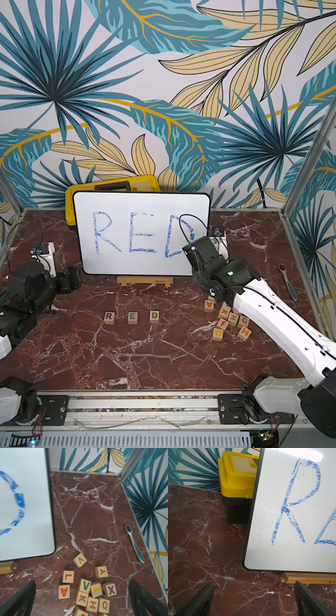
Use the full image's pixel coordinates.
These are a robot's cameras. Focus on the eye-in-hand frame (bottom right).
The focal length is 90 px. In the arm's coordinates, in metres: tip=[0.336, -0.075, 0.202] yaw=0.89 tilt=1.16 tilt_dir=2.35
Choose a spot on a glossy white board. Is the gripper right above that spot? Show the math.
Glossy white board: at (323, 513)
Spot straight below the gripper: (234, 601)
Gap right in the picture ≈ 0.144 m
Gap up in the picture ≈ 0.128 m
Picture right, in the arm's axes = (cos(yaw), sin(yaw)) = (cos(0.89), sin(0.89)) = (0.629, 0.777)
Picture up, in the arm's axes = (-sin(yaw), cos(yaw)) = (-0.777, 0.629)
Move = gap right * picture right + gap up * picture up = 0.144 * (0.629, 0.777) + 0.128 * (-0.777, 0.629) = (-0.009, 0.192) m
Target = tip + move = (0.336, -0.075) + (-0.009, 0.192) = (0.327, 0.117) m
Distance to move = sqrt((-0.009)^2 + 0.192^2) = 0.192 m
Lined up (within 0.02 m)? 0.192 >= 0.02, so no
